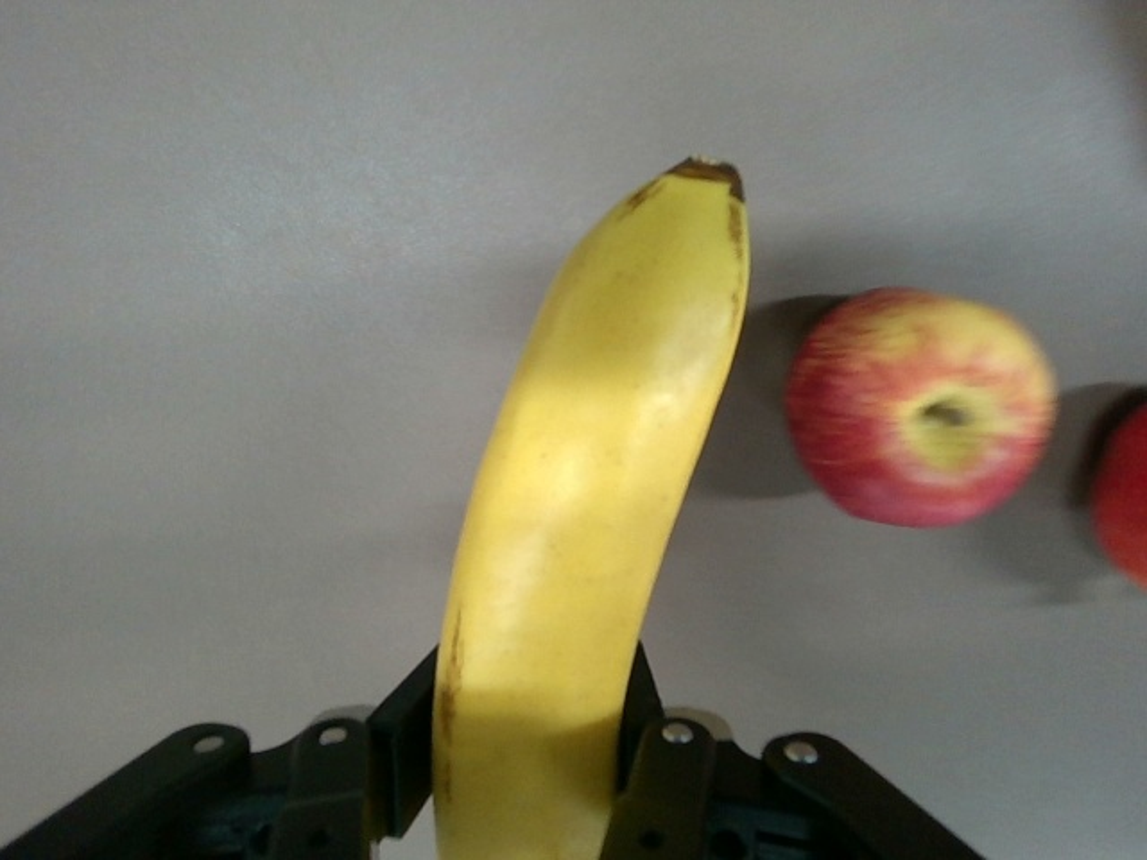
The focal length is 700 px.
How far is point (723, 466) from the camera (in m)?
0.27
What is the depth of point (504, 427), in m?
0.13
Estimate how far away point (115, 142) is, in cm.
23.8
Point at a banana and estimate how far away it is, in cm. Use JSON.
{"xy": [622, 368], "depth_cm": 11.8}
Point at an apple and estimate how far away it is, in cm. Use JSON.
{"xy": [918, 389], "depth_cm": 19.2}
